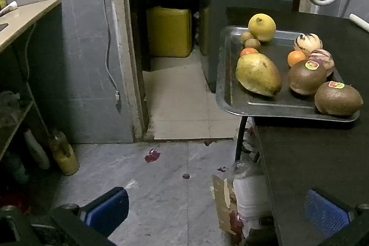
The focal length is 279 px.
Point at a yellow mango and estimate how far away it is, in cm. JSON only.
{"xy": [257, 73], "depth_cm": 37.8}
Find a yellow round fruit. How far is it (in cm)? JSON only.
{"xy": [262, 28], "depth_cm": 51.3}
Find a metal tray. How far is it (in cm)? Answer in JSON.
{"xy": [252, 107], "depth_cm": 38.0}
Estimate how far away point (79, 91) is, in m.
1.134
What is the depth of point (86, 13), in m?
0.921
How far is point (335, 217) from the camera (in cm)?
10.6
